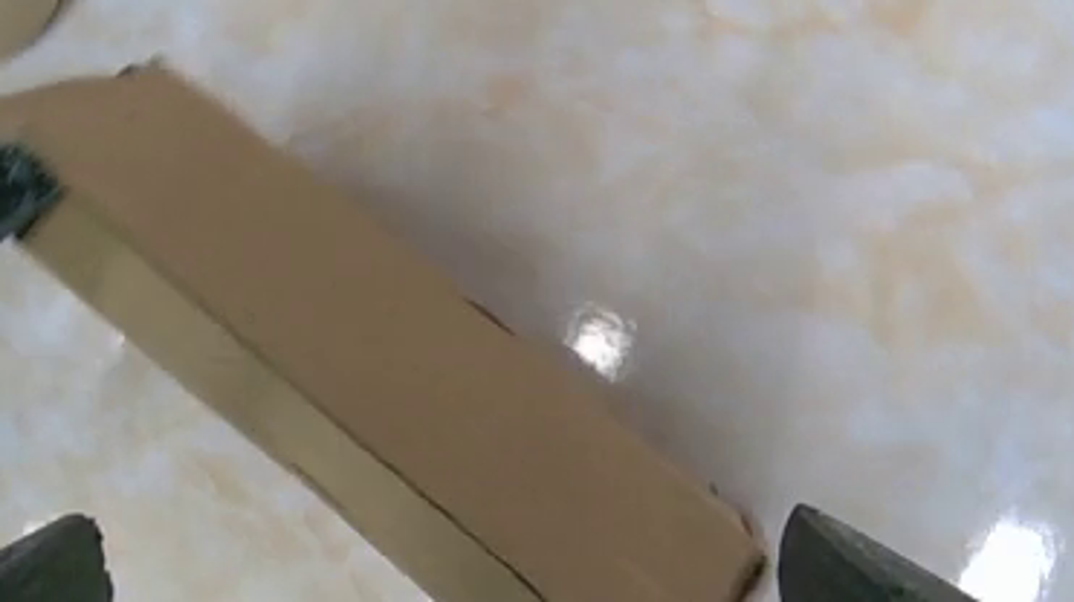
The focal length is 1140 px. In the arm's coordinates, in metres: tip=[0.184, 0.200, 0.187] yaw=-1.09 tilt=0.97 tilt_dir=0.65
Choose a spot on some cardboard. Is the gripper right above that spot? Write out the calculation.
Cardboard: pixel (458, 441)
Going straight down, the gripper lands at: (537, 512)
Gap right in the image: about -0.015 m
Gap up in the image: about 0.014 m
Image right, in the arm's axes = (cos(yaw), sin(yaw)) = (cos(-1.09), sin(-1.09)) = (0.462, -0.887)
Image up, in the arm's axes = (-sin(yaw), cos(yaw)) = (0.887, 0.462)
Move = gap right * image right + gap up * image up = -0.015 * (0.462, -0.887) + 0.014 * (0.887, 0.462) = (0.005, 0.020) m
New position = tip + move = (0.184, 0.200) + (0.005, 0.020) = (0.189, 0.220) m
Distance to move = sqrt(0.005^2 + 0.020^2) = 0.021 m
Lined up (within 0.02 m)? 0.021 >= 0.02, so no
